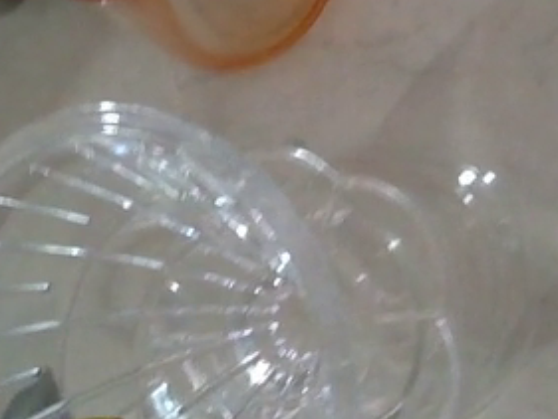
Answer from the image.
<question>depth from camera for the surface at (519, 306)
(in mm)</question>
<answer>280 millimetres</answer>
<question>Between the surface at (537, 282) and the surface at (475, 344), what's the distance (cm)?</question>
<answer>3.3 centimetres</answer>
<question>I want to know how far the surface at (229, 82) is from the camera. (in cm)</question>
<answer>33.8 centimetres</answer>
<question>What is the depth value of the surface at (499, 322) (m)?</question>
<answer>0.284 metres</answer>
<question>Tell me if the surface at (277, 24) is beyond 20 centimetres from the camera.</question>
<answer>Yes</answer>
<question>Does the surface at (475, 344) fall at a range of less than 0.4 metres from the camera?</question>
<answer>Yes</answer>
